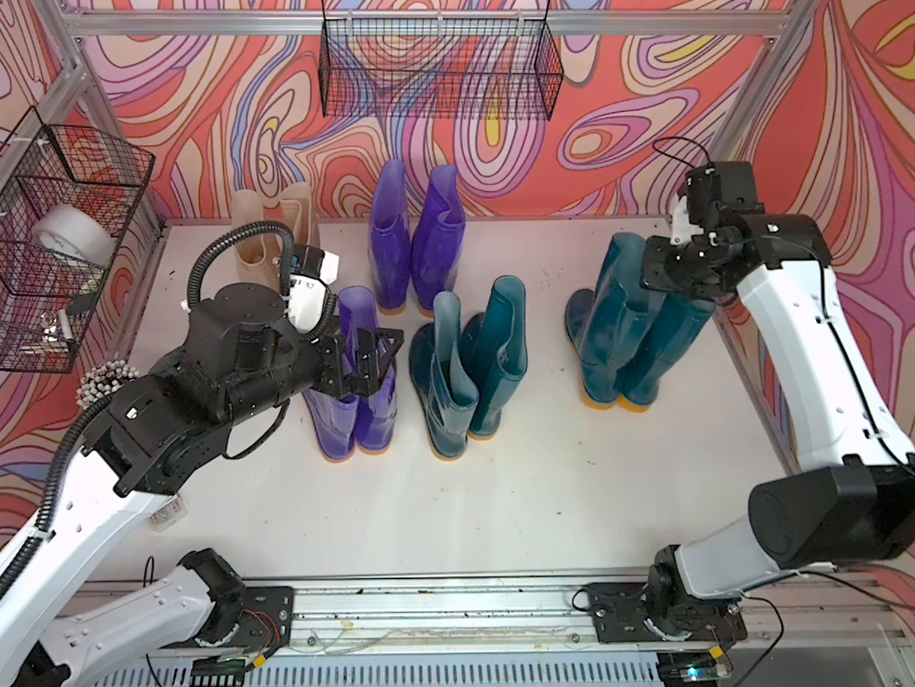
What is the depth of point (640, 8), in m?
0.922
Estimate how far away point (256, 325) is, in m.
0.437
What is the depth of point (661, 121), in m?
1.085
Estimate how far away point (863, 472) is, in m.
0.414
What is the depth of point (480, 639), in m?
0.743
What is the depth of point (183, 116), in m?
1.068
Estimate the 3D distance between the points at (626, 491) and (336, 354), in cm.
60.5
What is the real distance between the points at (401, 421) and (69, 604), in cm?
58.1
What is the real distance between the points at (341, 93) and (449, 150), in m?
0.248
